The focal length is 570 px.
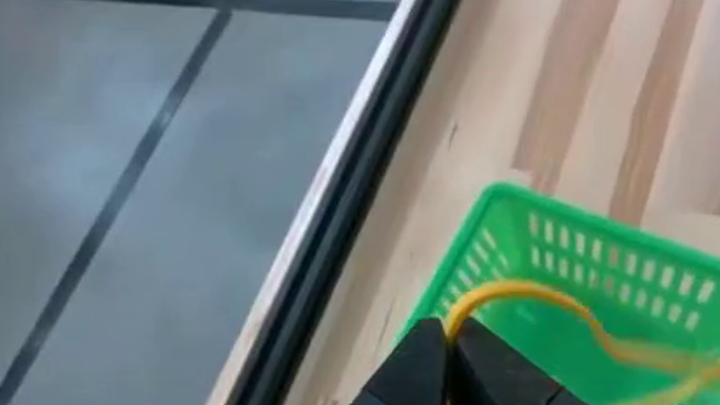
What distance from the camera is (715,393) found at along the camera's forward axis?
178 mm

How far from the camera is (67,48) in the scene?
2.398 metres

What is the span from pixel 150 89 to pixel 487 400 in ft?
7.063

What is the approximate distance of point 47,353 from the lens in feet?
5.374

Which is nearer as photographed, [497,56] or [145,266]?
[497,56]

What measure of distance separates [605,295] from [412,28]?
207mm

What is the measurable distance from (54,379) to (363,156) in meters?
1.598

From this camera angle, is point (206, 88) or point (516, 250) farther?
point (206, 88)

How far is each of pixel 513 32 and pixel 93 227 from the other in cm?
175.0

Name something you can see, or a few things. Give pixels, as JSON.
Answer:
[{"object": "yellow rubber band", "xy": [604, 339]}]

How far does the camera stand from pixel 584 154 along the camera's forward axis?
0.289 meters

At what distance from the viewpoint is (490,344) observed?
0.088 metres

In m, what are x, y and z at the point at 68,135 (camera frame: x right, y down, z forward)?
(-1.037, -0.236, 2.108)

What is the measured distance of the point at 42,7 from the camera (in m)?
2.631

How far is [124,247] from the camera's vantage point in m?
1.726

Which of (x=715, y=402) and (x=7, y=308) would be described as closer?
(x=715, y=402)

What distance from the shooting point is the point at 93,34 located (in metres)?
2.370

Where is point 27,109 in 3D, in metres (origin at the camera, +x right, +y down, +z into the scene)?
(-1.280, -0.355, 2.288)
